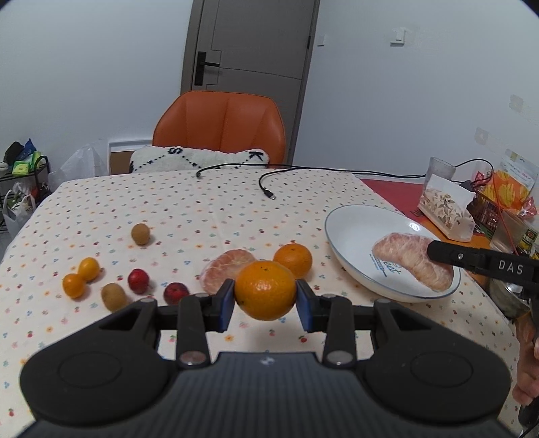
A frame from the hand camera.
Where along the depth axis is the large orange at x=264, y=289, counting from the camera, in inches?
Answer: 5.1in
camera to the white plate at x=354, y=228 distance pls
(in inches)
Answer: 14.3in
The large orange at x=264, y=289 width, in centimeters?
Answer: 3.4cm
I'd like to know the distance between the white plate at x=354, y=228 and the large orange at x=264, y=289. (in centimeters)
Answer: 26.9cm
